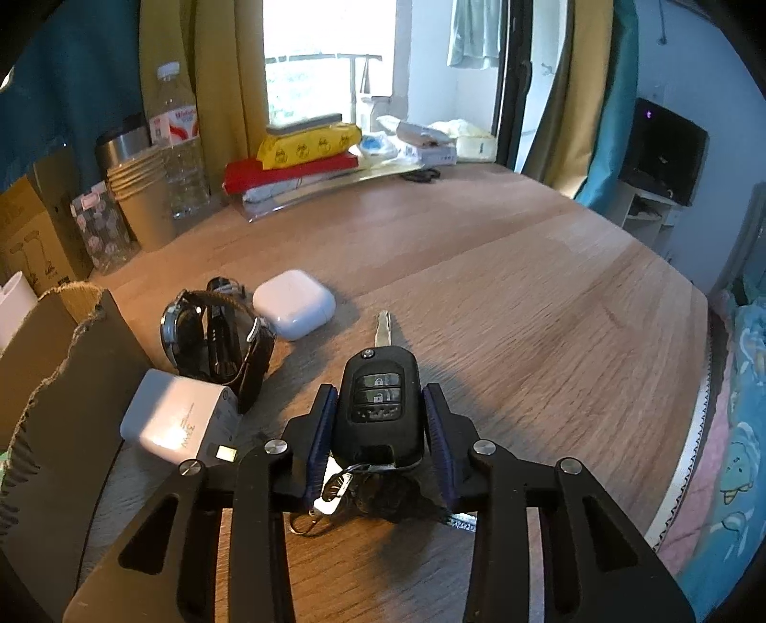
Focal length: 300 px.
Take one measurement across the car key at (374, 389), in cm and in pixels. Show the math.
Real size ≈ 3.3 cm
Edges: (340, 388), (420, 391)
Apparent size = √((420 − 340)² + (391 − 388)²) = 80 px
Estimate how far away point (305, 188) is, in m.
0.349
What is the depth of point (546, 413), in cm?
13.8
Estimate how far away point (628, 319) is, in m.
0.183
